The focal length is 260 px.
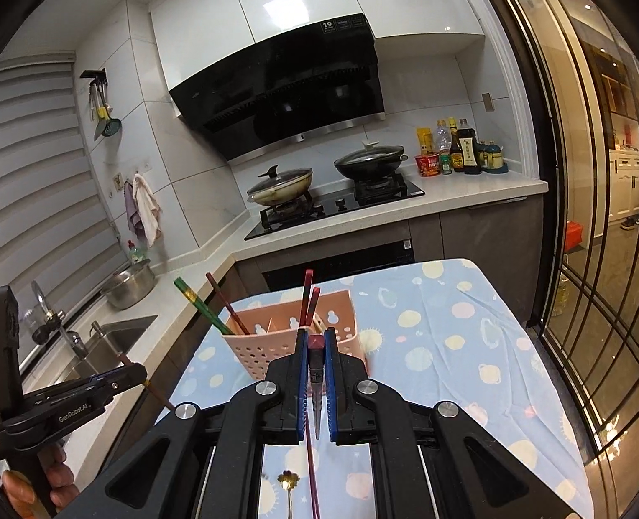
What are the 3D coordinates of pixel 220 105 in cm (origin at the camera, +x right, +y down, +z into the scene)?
(-43.4, -69.2, 94.7)

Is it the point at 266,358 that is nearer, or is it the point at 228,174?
the point at 266,358

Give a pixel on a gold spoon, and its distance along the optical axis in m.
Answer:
(288, 485), 0.232 m

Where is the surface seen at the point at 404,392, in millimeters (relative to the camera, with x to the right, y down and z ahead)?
(124, 189, 324)

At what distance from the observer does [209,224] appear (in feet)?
3.641

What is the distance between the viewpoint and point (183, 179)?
964 mm

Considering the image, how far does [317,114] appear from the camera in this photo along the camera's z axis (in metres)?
1.154

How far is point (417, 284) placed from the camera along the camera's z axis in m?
0.545

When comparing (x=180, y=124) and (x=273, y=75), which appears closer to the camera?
(x=273, y=75)

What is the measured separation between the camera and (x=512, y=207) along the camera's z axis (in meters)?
0.783

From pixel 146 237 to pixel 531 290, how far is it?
181.2 centimetres

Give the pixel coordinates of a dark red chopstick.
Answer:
(315, 343)

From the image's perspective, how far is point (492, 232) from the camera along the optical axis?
84.2cm

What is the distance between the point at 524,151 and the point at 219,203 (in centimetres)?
145.2

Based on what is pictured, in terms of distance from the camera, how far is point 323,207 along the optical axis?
1.121 m

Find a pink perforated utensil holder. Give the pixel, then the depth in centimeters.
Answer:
(256, 348), 33.1 centimeters

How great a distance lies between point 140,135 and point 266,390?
3.814 ft

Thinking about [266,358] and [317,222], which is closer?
[266,358]

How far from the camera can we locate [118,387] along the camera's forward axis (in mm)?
141

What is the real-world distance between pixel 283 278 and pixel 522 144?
3.874 ft
